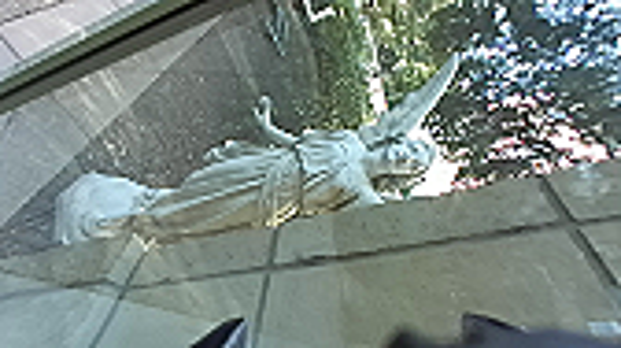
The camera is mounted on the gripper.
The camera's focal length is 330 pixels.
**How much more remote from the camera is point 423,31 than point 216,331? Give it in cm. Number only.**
38.4

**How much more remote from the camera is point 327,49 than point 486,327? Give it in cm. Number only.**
40.7

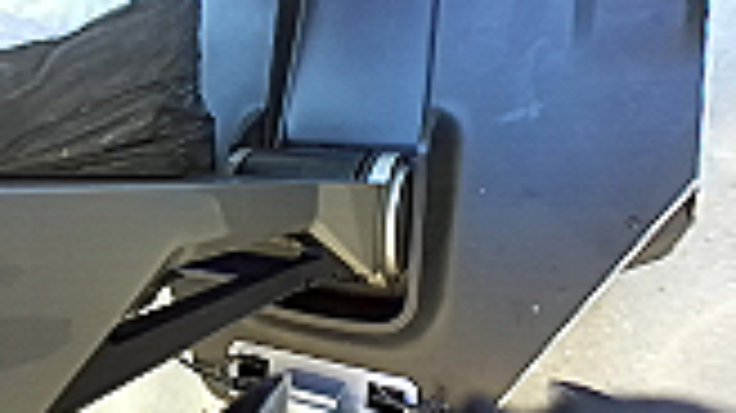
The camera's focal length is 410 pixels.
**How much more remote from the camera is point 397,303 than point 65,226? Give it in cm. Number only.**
28.2

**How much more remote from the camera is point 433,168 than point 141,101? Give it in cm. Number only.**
18.1

